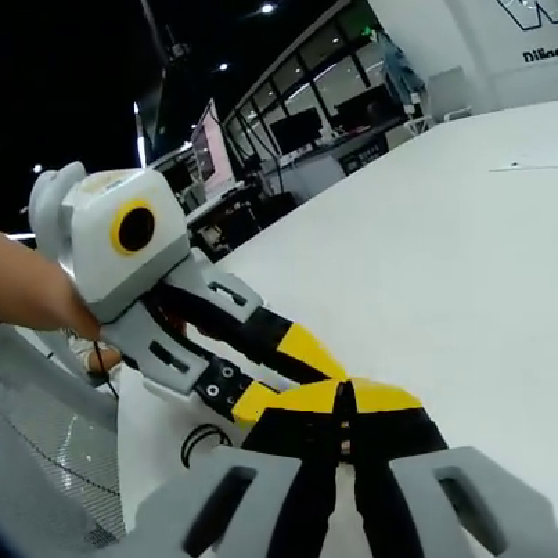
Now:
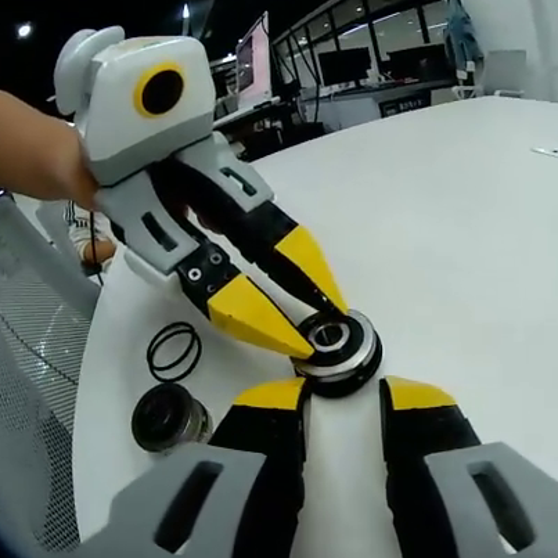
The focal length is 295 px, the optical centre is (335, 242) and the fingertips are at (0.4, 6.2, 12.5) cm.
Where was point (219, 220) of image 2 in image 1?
[218, 330]
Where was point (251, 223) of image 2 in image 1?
[249, 332]
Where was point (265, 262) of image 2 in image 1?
[271, 361]
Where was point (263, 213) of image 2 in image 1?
[258, 320]
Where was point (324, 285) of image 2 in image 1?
[329, 371]
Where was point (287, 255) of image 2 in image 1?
[289, 353]
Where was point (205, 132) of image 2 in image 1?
[184, 252]
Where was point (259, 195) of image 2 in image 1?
[250, 304]
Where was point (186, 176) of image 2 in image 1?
[177, 297]
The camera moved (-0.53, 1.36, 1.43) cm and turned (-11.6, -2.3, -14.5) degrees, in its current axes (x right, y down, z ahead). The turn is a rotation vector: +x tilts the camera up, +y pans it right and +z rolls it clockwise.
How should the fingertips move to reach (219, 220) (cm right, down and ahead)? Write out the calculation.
Match in image 1: (218, 330)
Lens distortion: too large to triangulate
Estimated depth ≈ 15.2 cm
Right of the camera ≈ -6.4 cm
Down from the camera ≈ -1.2 cm
From the fingertips = (right, down, depth) − fingertips = (-6.4, -1.2, 15.2) − (0.4, 6.2, 12.5) = (-6.8, -7.4, 2.7) cm
Between the fingers? no
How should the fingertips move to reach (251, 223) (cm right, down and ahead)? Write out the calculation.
Match in image 1: (249, 332)
Lens distortion: too large to triangulate
Estimated depth ≈ 14.0 cm
Right of the camera = (x − centre x) × depth ÷ focal length = (251 − 335) × 14.0 ÷ 295 = -4.0 cm
Down from the camera = (y − centre y) × depth ÷ focal length = (223 − 242) × 14.0 ÷ 295 = -0.9 cm
From the fingertips = (right, down, depth) − fingertips = (-4.0, -0.9, 14.0) − (0.4, 6.2, 12.5) = (-4.4, -7.1, 1.5) cm
Between the fingers? no
